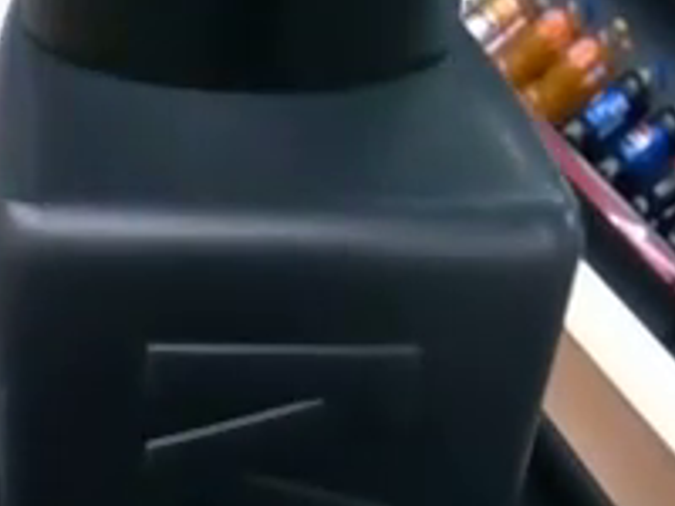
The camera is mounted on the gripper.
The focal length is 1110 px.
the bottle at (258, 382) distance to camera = 0.068 m
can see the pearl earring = NO
